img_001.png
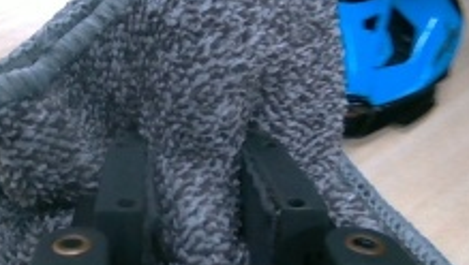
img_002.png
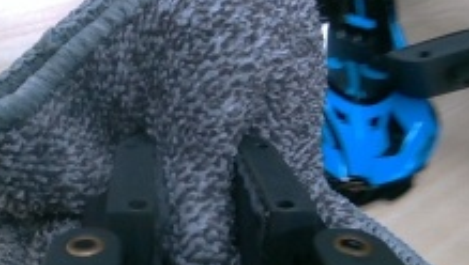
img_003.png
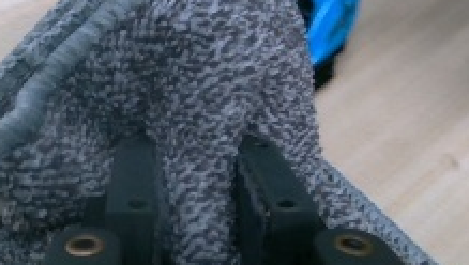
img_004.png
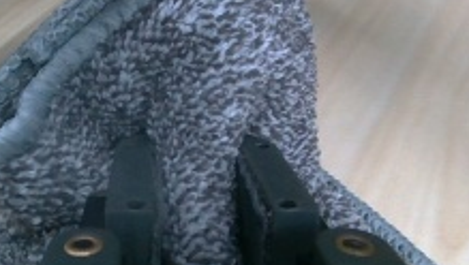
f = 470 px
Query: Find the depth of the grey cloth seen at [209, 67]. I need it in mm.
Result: Relative to the camera, the grey cloth seen at [209, 67] sits at a depth of 92 mm.
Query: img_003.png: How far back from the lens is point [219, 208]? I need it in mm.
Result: Along the camera's viewing axis, point [219, 208] is 86 mm out.
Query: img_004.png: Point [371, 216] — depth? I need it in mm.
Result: The depth at point [371, 216] is 107 mm.
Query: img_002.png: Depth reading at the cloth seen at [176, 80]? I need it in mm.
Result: The distance between the camera and the cloth seen at [176, 80] comes out to 91 mm.
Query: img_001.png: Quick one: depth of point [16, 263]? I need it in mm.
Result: Point [16, 263] lies at roughly 83 mm from the camera.
